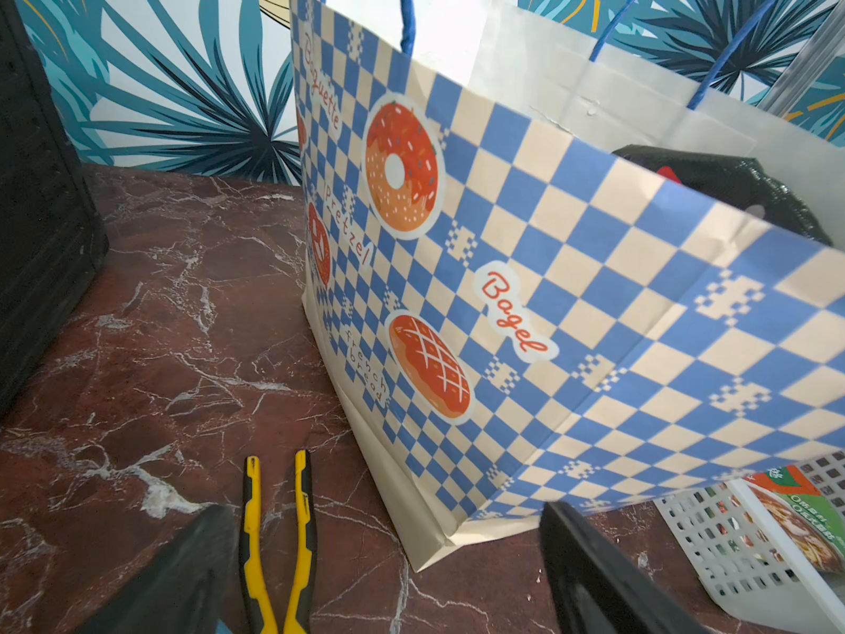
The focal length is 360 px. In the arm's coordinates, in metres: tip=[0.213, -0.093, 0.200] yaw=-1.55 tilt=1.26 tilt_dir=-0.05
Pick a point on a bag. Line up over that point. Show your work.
Bag: pixel (582, 339)
Where the gripper would land: (316, 621)
Offset right in the image ~ 0.056 m
Offset up in the image ~ 0.043 m
Image right, in the arm's axes = (cos(yaw), sin(yaw)) = (cos(-1.55), sin(-1.55)) = (0.021, -1.000)
Image up, in the arm's axes = (-sin(yaw), cos(yaw)) = (1.000, 0.021)
Move = offset right * image right + offset up * image up = 0.056 * (0.021, -1.000) + 0.043 * (1.000, 0.021) = (0.044, -0.055) m
Goal = tip + move = (0.213, -0.093) + (0.044, -0.055) = (0.257, -0.148) m
Distance to move = sqrt(0.044**2 + (-0.055)**2) = 0.070 m
Lined up before moving (within 0.02 m)? 0.070 >= 0.02, so no
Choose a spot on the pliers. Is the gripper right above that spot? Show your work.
Pliers: pixel (251, 571)
Where the gripper would land: (316, 621)
Offset right in the image ~ -0.047 m
Offset up in the image ~ 0.022 m
Image right, in the arm's axes = (cos(yaw), sin(yaw)) = (cos(-1.55), sin(-1.55)) = (0.021, -1.000)
Image up, in the arm's axes = (-sin(yaw), cos(yaw)) = (1.000, 0.021)
Move = offset right * image right + offset up * image up = -0.047 * (0.021, -1.000) + 0.022 * (1.000, 0.021) = (0.021, 0.047) m
Goal = tip + move = (0.213, -0.093) + (0.021, 0.047) = (0.234, -0.046) m
Distance to move = sqrt(0.021**2 + 0.047**2) = 0.051 m
Lined up (within 0.02 m)? 0.051 >= 0.02, so no
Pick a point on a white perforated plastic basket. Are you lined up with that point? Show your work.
White perforated plastic basket: pixel (761, 579)
Where the gripper would land: (316, 621)
Offset right in the image ~ 0.302 m
Offset up in the image ~ 0.022 m
Image right, in the arm's axes = (cos(yaw), sin(yaw)) = (cos(-1.55), sin(-1.55)) = (0.021, -1.000)
Image up, in the arm's axes = (-sin(yaw), cos(yaw)) = (1.000, 0.021)
Move = offset right * image right + offset up * image up = 0.302 * (0.021, -1.000) + 0.022 * (1.000, 0.021) = (0.028, -0.302) m
Goal = tip + move = (0.213, -0.093) + (0.028, -0.302) = (0.241, -0.395) m
Distance to move = sqrt(0.028**2 + (-0.302)**2) = 0.303 m
Lined up (within 0.02 m)? 0.303 >= 0.02, so no
